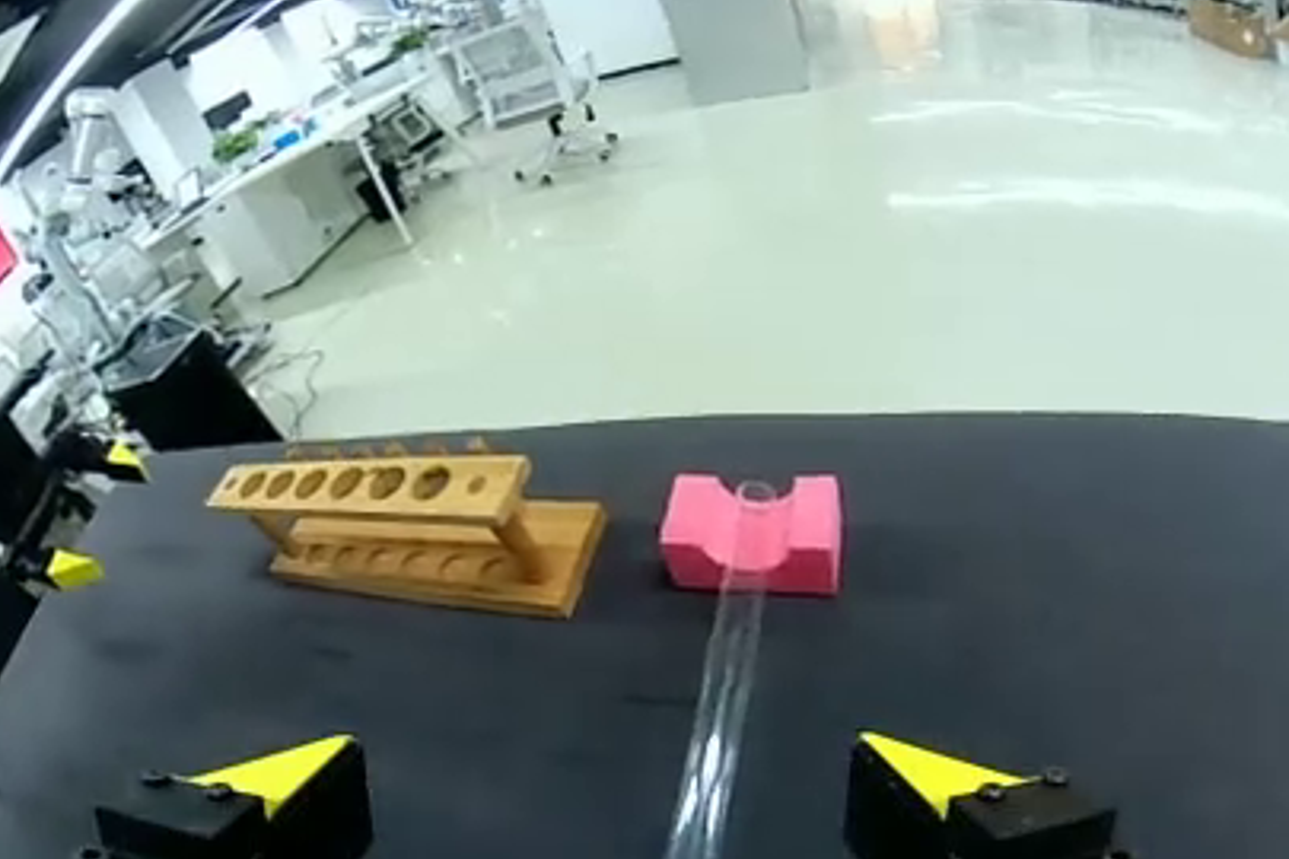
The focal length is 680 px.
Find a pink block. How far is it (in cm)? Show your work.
Position in the image: (787, 542)
Edges: (660, 534), (838, 534)
Size in the image = 838 - 660 = 178 px
Actual size ~ 8.0 cm
Depth = focal length * actual size / size in the image = 680 * 8.0 / 178 = 30.6 cm
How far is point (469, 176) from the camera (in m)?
3.64
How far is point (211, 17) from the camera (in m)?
4.13
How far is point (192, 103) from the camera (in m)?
4.30
